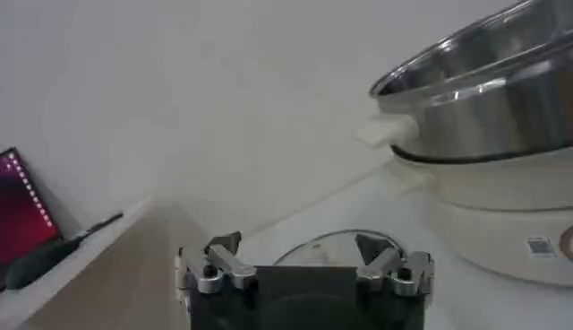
Compare the depth of the spot at (x=136, y=255) and the spot at (x=454, y=250); which is closer to the camera?

the spot at (x=454, y=250)

Of the spot at (x=350, y=198) and the spot at (x=65, y=230), which lies nearer to the camera?

the spot at (x=350, y=198)

What's the camera's distance to the spot at (x=243, y=97)? Use mm.

644 millimeters

i need the depth for the spot at (x=161, y=154)
Use mm.

686 millimeters

Along the viewing direction, how far away is the spot at (x=150, y=77)? Use mm.

637 millimeters

Tell me how far it is between the spot at (x=150, y=77) and the spot at (x=65, y=230). Use mm.

453 millimeters

In three-dimensional space, how far apart are the spot at (x=243, y=97) and the spot at (x=161, y=154)? Use mm.

235 millimeters

